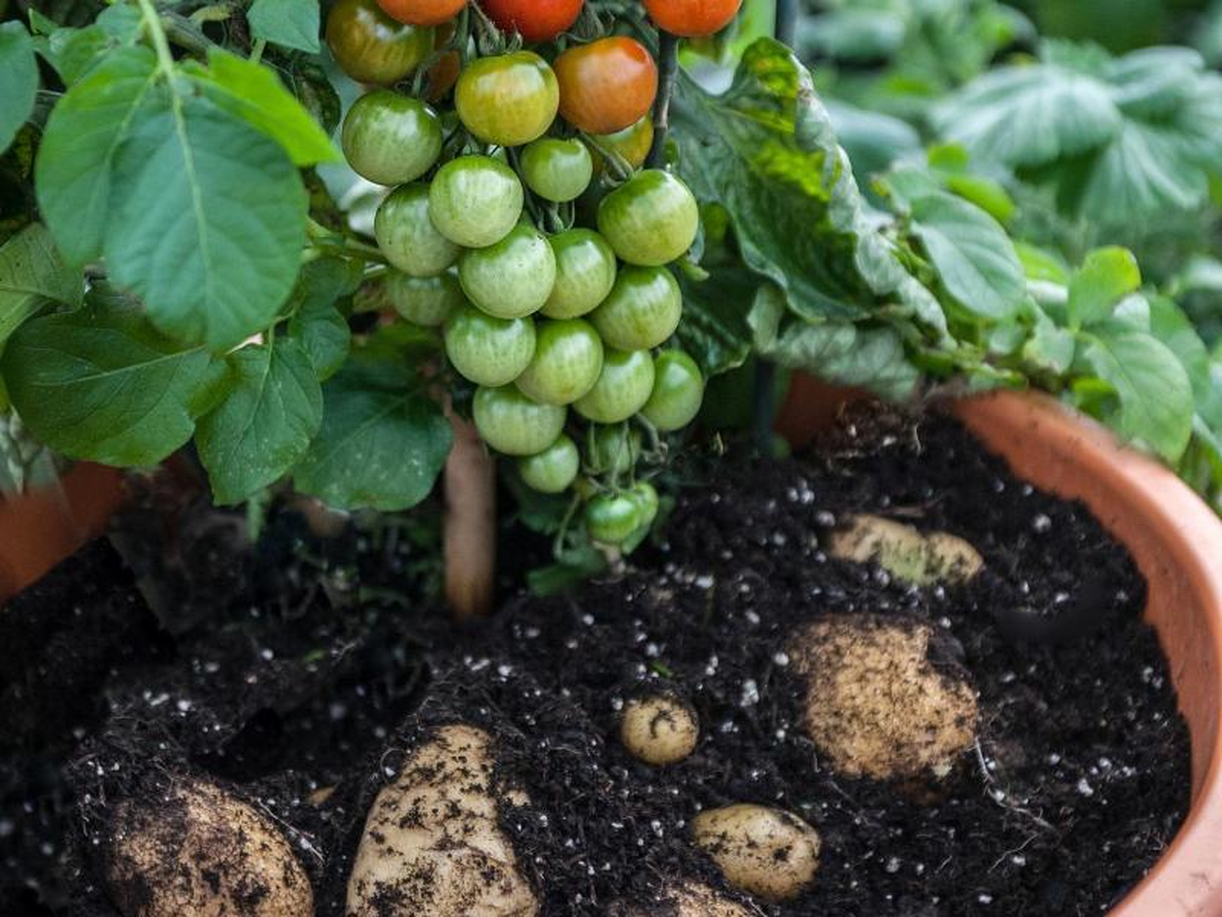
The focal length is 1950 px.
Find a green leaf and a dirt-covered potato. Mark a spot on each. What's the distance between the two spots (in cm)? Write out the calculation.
Green leaf: pixel (206, 222), depth ≈ 47.8 cm
Dirt-covered potato: pixel (882, 697), depth ≈ 64.5 cm
Offset in the image plane ≈ 23.3 cm
Depth offset = 64.5 - 47.8 = 16.7 cm
Total distance = √(offset in the image plane² + depth offset²) = √(23.3² + 16.7²) = 28.7 cm
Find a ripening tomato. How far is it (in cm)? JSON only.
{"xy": [607, 84], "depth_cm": 56.0}
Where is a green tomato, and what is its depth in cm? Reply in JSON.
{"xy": [507, 98], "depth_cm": 54.4}
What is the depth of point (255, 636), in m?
0.697
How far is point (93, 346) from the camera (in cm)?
57.1
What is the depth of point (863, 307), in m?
0.686
